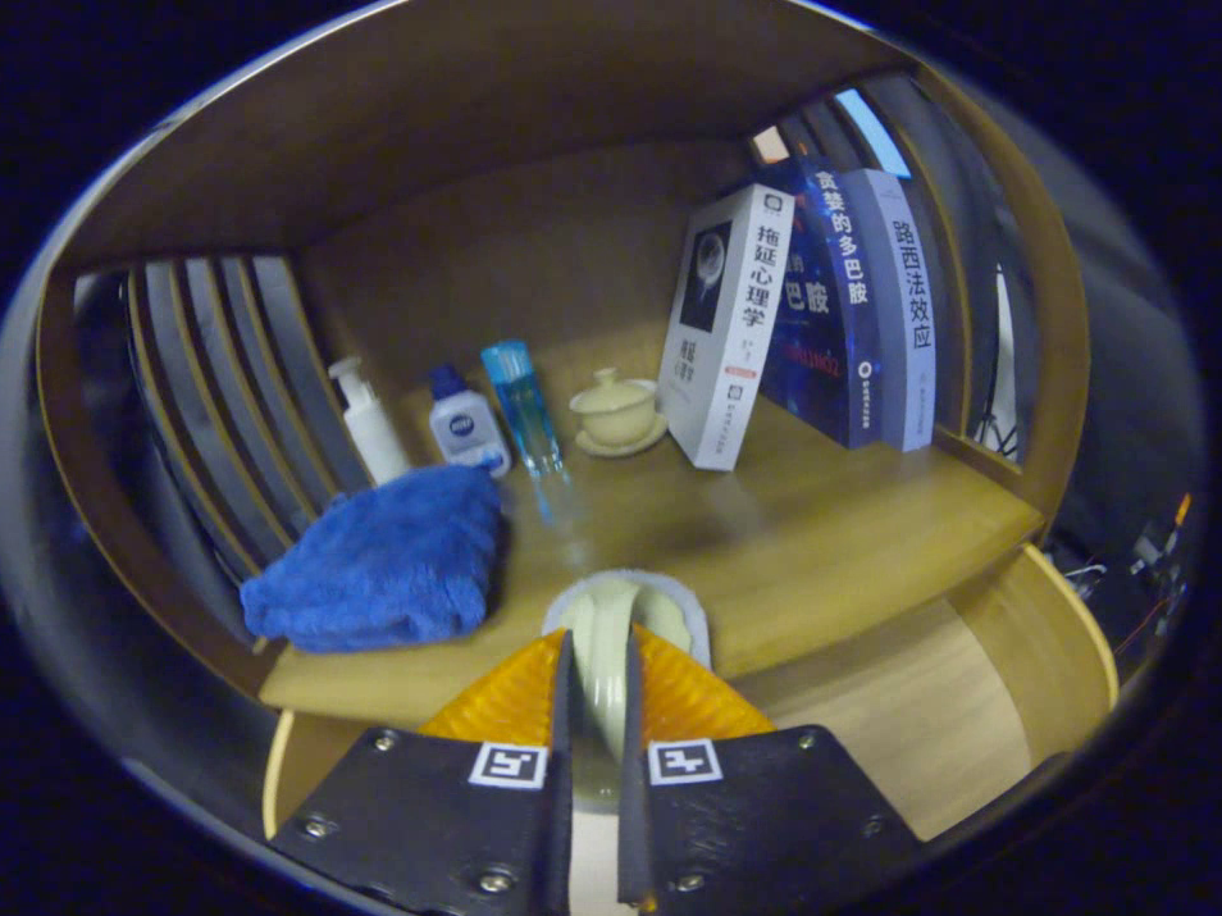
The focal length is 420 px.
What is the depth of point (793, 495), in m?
0.27
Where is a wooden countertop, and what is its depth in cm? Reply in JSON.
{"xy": [824, 538], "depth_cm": 22.3}
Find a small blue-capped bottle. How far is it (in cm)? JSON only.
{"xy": [465, 425], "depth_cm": 37.5}
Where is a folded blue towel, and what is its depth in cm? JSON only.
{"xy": [382, 577], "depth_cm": 19.3}
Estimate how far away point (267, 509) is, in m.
0.25
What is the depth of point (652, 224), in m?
0.36
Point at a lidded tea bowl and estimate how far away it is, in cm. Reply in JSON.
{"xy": [616, 413], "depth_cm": 34.7}
